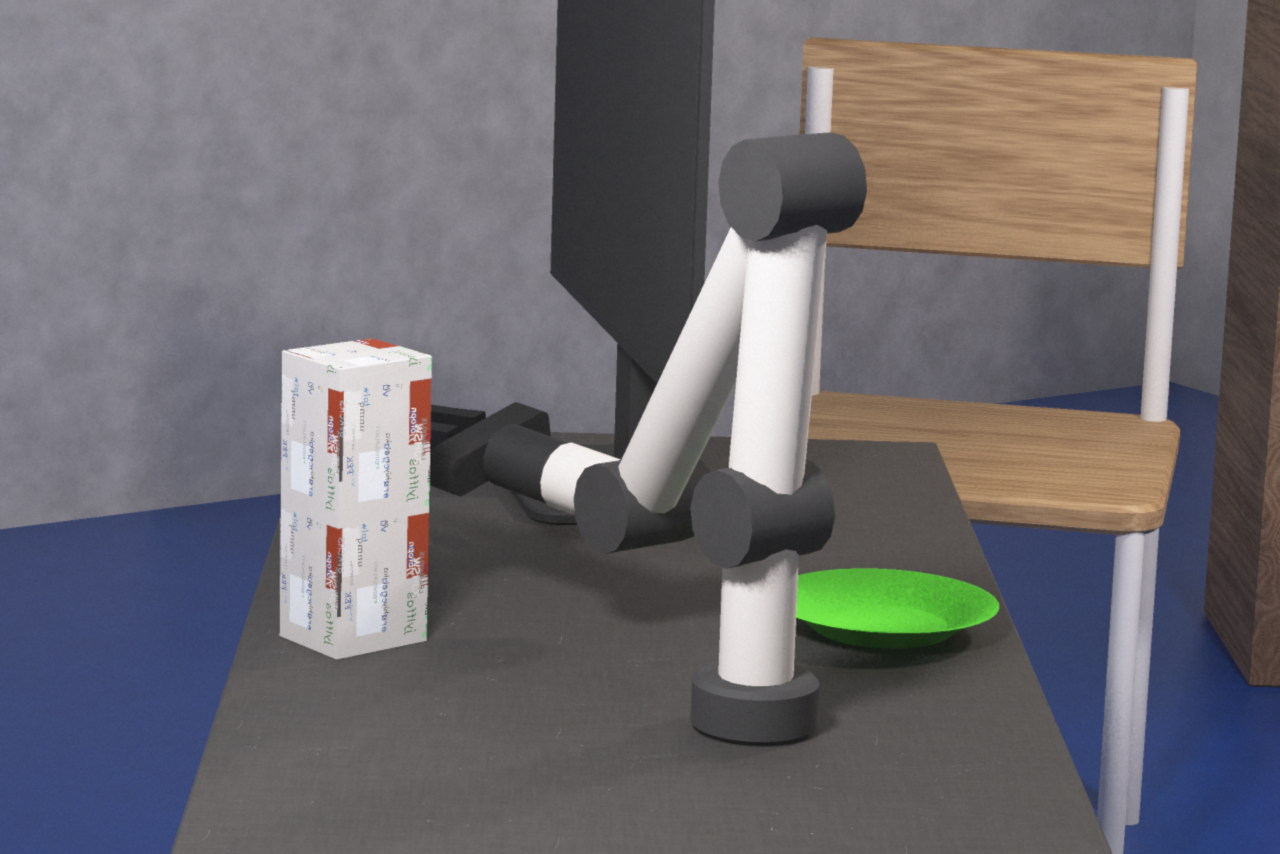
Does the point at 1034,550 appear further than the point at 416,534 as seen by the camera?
Yes

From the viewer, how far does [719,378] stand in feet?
7.29

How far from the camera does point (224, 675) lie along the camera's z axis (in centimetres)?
427.5

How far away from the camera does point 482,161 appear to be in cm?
522.3

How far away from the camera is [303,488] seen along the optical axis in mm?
2315

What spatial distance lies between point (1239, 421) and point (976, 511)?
45.51 inches

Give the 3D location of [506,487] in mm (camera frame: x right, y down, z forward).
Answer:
(-93, 42, 2428)

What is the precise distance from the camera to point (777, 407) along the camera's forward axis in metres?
2.12

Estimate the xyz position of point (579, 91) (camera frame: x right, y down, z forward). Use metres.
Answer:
(-0.050, -0.277, 2.870)

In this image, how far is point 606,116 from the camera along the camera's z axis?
2.76 meters

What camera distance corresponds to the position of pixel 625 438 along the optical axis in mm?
2762

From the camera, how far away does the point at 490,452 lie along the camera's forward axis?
2.42m

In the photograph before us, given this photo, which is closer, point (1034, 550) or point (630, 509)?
point (630, 509)

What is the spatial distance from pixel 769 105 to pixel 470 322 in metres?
0.62

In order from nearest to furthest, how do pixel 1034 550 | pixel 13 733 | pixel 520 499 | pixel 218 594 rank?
1. pixel 520 499
2. pixel 13 733
3. pixel 218 594
4. pixel 1034 550

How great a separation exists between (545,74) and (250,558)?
93.6cm

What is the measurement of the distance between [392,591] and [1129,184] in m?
1.58
